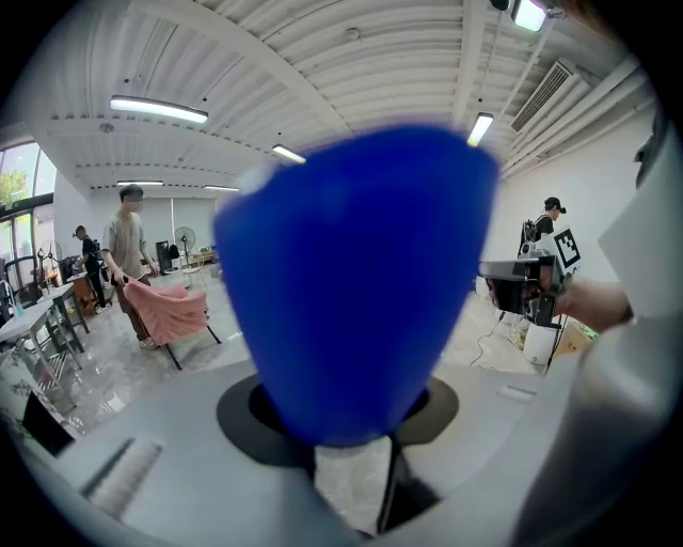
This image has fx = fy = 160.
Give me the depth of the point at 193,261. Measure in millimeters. 4217
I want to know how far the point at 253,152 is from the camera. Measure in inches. 109.3
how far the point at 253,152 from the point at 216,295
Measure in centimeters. 307.7
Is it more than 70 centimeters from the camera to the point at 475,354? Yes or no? yes
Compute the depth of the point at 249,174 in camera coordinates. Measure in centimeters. 405.0
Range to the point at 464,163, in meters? 0.053
